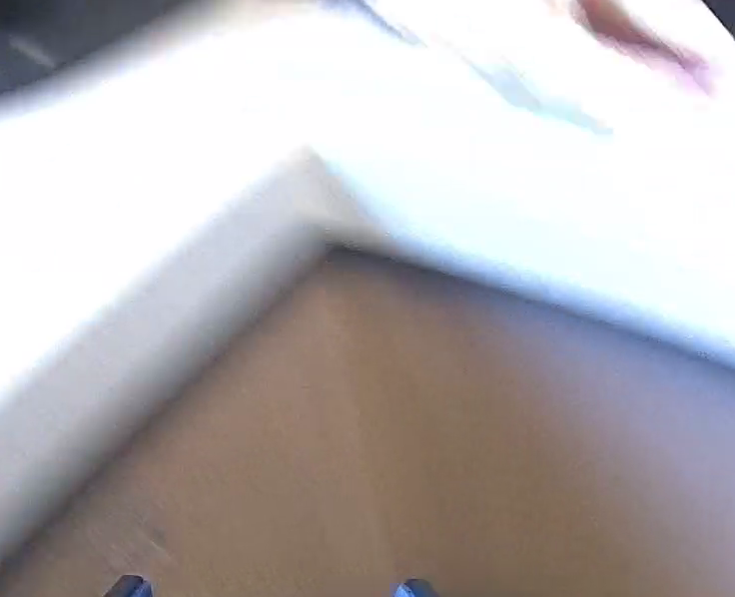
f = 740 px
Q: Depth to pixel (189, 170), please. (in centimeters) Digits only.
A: 32.0
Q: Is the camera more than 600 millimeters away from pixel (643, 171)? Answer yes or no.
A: No
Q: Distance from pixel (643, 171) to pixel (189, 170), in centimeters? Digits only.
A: 19.0
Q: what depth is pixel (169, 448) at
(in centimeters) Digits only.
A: 32.6
